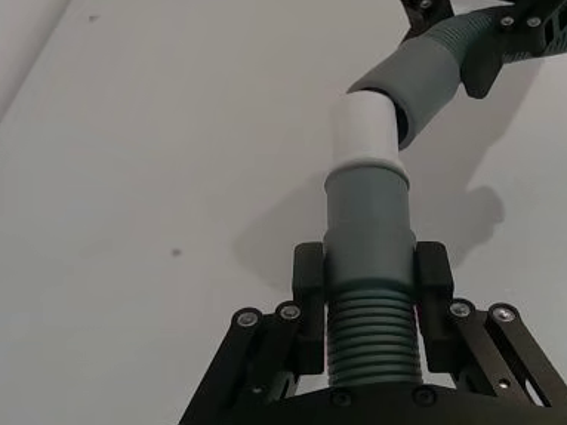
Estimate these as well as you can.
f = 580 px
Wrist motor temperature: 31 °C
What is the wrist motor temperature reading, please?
31 °C
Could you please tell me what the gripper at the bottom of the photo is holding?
A grey ribbed hose or tube
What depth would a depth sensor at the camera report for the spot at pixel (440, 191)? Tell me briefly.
The depth of the spot at pixel (440, 191) is 319 mm.
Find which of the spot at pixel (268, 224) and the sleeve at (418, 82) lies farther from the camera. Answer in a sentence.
Of the spot at pixel (268, 224) and the sleeve at (418, 82), the one with the larger depth is the spot at pixel (268, 224).
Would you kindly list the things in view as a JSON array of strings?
["grey ribbed tubes", "white cylindrical piece", "black grippers", "pale surface"]
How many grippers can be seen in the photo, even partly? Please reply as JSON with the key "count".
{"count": 2}
